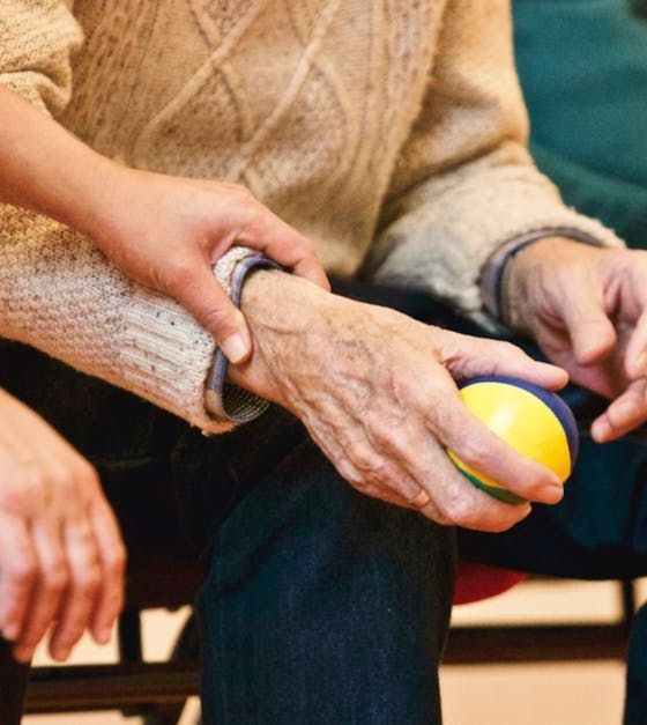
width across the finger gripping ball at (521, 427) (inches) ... 2.7
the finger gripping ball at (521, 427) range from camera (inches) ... 37.7
